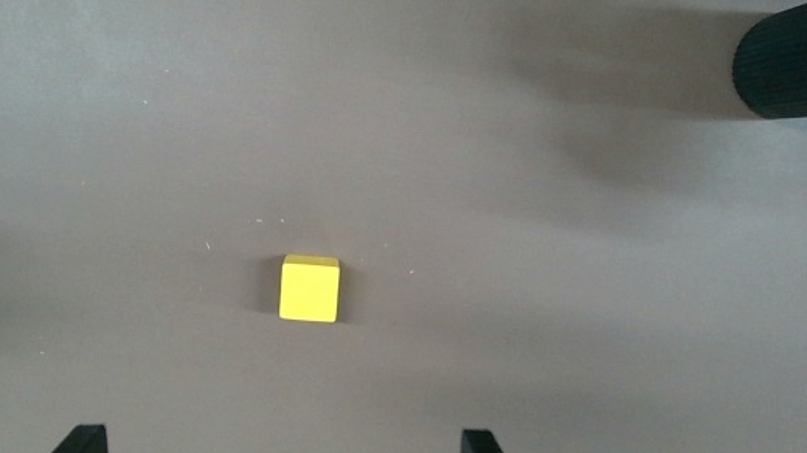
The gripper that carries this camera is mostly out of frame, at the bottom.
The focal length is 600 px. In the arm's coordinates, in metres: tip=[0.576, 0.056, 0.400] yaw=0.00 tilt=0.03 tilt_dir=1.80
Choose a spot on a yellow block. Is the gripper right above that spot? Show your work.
Yellow block: at (311, 278)
Going straight down, the gripper lands at: (317, 251)
Error right in the picture ≈ -0.005 m
Error up in the picture ≈ -0.016 m
Picture right, in the arm's axes = (cos(yaw), sin(yaw)) = (cos(0.00), sin(0.00)) = (1.000, 0.000)
Picture up, in the arm's axes = (-sin(yaw), cos(yaw)) = (0.000, 1.000)
Move = error right * picture right + error up * picture up = -0.005 * (1.000, 0.000) + (-0.016) * (0.000, 1.000) = (-0.005, -0.016) m
Target = tip + move = (0.576, 0.056) + (-0.005, -0.016) = (0.571, 0.040) m
Distance to move = sqrt((-0.005)^2 + (-0.016)^2) = 0.017 m
Lined up (within 0.02 m)? 0.017 < 0.02, so yes
